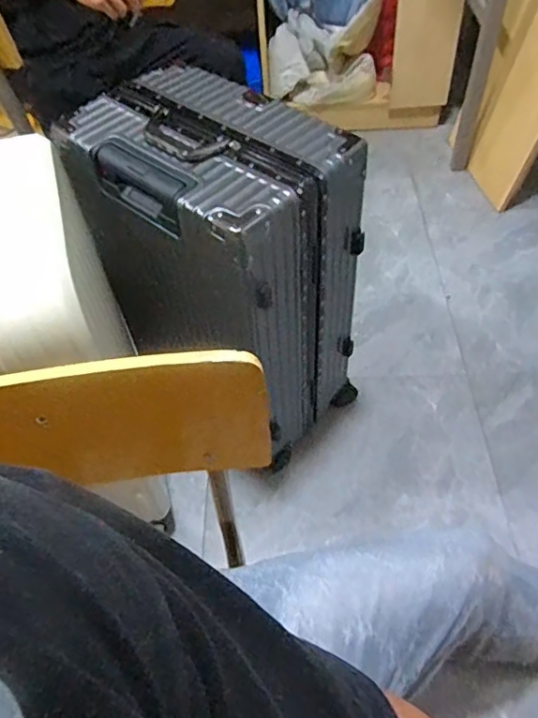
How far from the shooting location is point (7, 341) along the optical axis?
588 millimetres

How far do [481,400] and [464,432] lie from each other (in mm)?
86

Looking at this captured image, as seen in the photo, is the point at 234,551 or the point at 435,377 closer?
the point at 234,551

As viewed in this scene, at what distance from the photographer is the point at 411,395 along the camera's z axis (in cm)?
123.2

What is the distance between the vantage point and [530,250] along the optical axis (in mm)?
1459

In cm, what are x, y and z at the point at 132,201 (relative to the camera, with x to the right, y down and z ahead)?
(-19.2, -22.2, 78.9)

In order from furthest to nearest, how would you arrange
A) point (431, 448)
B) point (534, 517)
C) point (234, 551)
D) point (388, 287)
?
point (388, 287) > point (431, 448) > point (534, 517) > point (234, 551)

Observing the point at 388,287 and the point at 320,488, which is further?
the point at 388,287

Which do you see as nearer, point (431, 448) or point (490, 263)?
point (431, 448)

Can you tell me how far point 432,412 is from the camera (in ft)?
3.943

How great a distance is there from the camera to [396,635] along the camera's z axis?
0.555m

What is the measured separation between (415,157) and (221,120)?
1.104m

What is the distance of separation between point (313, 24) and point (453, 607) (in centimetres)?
169.0

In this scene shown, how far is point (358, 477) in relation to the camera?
112.6 centimetres

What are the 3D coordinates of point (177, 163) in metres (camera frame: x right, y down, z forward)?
(-0.121, -0.259, 0.744)

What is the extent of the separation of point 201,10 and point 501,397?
1.319 meters

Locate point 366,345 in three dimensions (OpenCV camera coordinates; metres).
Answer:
(0.230, -0.032, 1.318)

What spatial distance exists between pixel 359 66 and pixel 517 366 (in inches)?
41.62

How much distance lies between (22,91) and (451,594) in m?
1.267

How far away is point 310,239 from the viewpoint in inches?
29.88

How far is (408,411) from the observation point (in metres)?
1.209

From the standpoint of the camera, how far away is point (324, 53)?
5.616ft

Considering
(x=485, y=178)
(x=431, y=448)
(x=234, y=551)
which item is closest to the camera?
(x=234, y=551)
